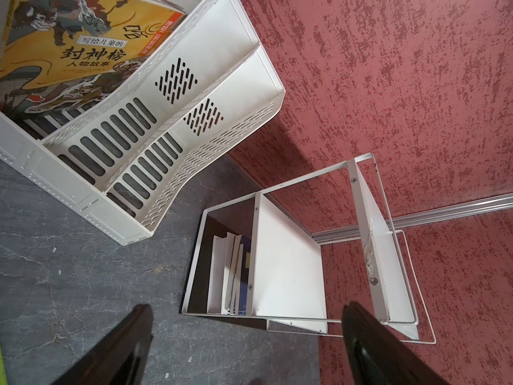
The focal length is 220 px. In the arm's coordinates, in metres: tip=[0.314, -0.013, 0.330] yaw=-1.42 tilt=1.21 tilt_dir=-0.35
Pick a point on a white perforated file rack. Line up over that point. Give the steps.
White perforated file rack: pixel (116, 162)
Spot straight below the gripper: (44, 314)
Gap right in the image: about 0.021 m
Gap up in the image: about 0.223 m
Image right, in the arm's axes = (cos(yaw), sin(yaw)) = (cos(-1.42), sin(-1.42)) = (0.150, -0.989)
Image up, in the arm's axes = (-sin(yaw), cos(yaw)) = (0.989, 0.150)
Move = gap right * image right + gap up * image up = 0.021 * (0.150, -0.989) + 0.223 * (0.989, 0.150) = (0.224, 0.013) m
New position = tip + move = (0.314, -0.013) + (0.224, 0.013) = (0.538, 0.000) m
Distance to move = sqrt(0.224^2 + 0.013^2) = 0.224 m
Lined up before the move (within 0.02 m)? 0.224 >= 0.02, so no
